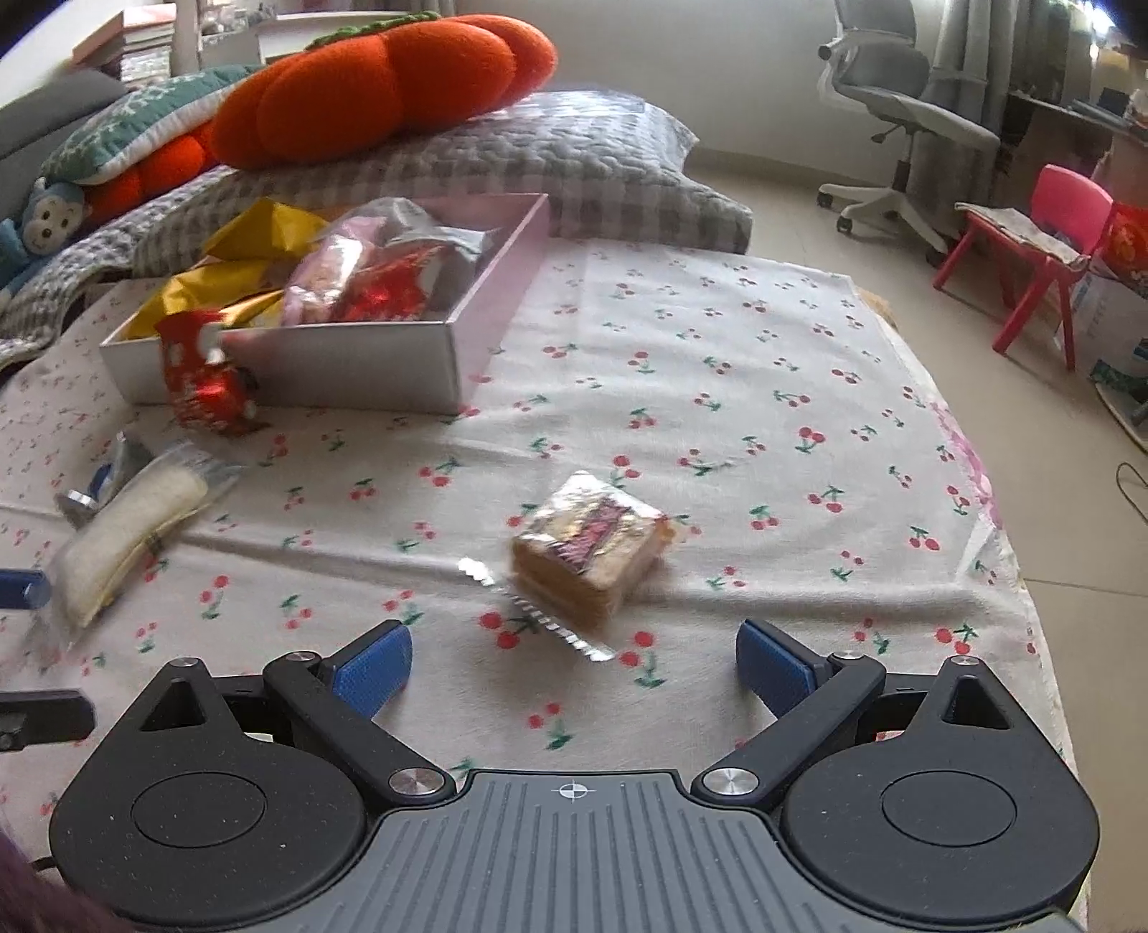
Checking the orange pumpkin cushion at [388, 87] against the wrapped brown cake at [593, 550], the farther from the camera turns out to be the orange pumpkin cushion.
To grasp the wrapped brown cake at [593, 550], the gripper must open about 38 mm.
